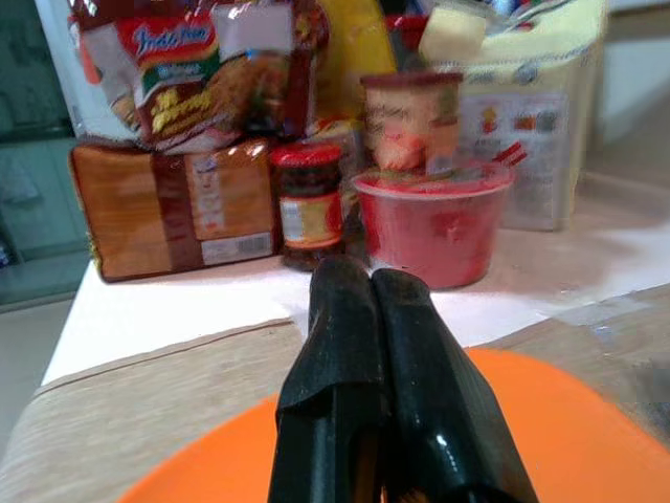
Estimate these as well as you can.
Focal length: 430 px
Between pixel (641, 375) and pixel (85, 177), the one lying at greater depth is pixel (85, 177).
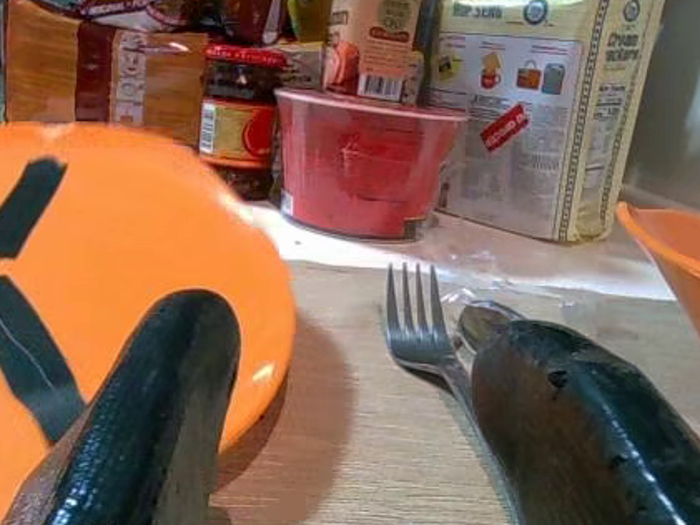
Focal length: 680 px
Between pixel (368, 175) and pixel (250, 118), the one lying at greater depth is pixel (250, 118).
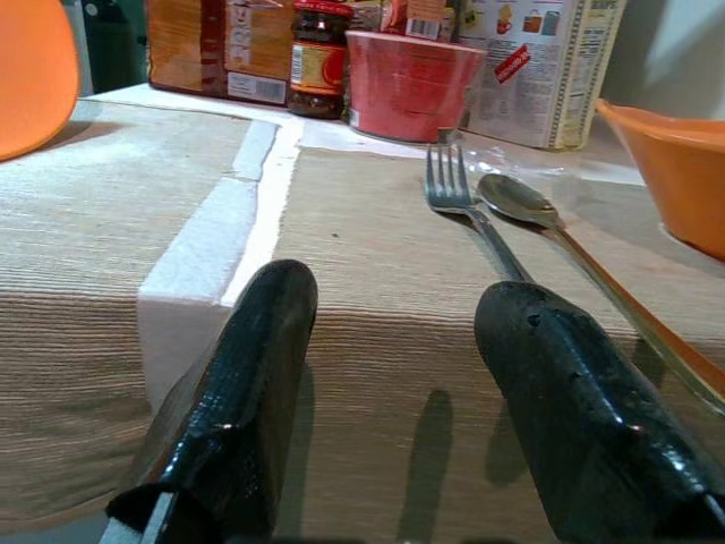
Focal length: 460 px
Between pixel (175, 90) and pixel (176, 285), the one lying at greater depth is pixel (175, 90).
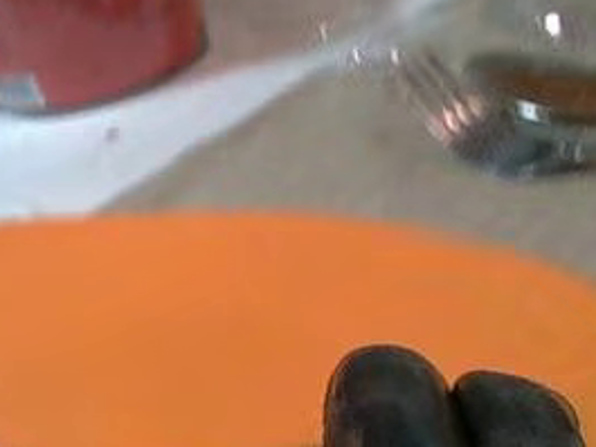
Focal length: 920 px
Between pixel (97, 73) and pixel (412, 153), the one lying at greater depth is pixel (97, 73).
